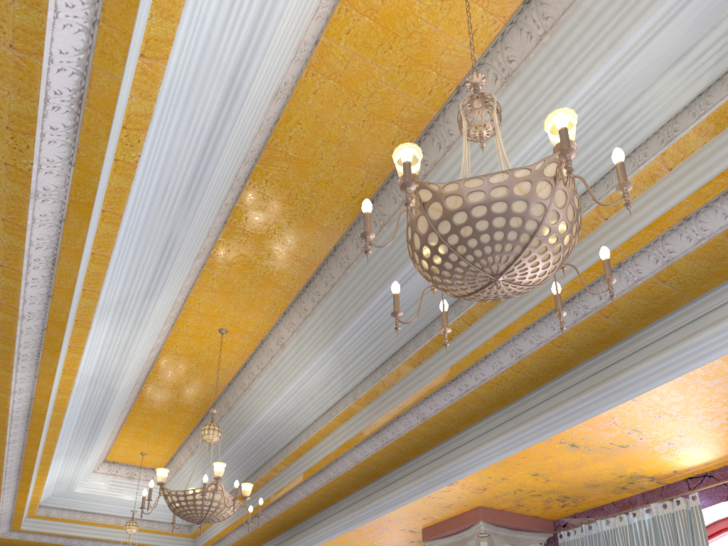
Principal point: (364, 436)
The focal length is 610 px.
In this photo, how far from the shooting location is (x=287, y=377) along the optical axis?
6.42m

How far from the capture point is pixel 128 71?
279 cm

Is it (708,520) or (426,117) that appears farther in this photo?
(708,520)

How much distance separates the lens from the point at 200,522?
218 inches

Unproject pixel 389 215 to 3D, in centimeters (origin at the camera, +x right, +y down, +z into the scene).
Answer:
(19, -168, 463)

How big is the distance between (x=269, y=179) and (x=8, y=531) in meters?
7.92

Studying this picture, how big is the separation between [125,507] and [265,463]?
3.67 metres

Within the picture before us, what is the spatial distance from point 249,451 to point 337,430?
1.94 meters

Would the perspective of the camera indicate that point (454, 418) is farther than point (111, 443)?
No

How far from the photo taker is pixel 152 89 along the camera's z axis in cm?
297

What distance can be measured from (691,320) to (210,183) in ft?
10.7

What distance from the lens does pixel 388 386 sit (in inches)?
225

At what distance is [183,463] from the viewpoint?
368 inches

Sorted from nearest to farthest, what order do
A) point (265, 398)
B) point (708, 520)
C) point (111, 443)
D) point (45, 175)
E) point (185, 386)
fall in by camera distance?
point (45, 175) < point (708, 520) < point (265, 398) < point (185, 386) < point (111, 443)

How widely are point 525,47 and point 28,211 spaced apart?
2.91m

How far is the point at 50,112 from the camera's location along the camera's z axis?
277cm

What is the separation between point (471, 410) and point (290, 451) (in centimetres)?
258

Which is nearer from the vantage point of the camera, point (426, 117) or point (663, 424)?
point (426, 117)

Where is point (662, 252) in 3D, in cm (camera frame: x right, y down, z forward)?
(179, -110, 365)

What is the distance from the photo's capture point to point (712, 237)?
347 centimetres

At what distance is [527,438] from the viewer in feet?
15.9

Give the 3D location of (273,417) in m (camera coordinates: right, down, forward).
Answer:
(-1.07, -0.22, 7.16)

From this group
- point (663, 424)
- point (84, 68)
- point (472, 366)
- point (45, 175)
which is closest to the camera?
point (84, 68)
